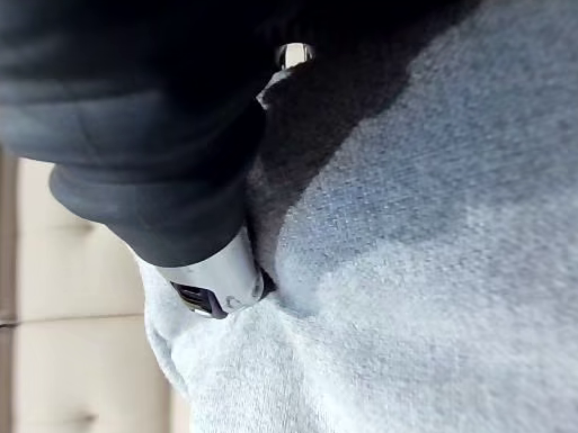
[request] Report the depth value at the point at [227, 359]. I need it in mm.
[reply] 123 millimeters, roughly.
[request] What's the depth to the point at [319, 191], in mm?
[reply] It's 73 millimeters away.
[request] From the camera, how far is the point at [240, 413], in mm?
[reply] The point at [240, 413] sits about 117 millimeters away.
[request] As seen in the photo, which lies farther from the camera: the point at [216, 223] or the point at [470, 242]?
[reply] The point at [216, 223], it's more distant.
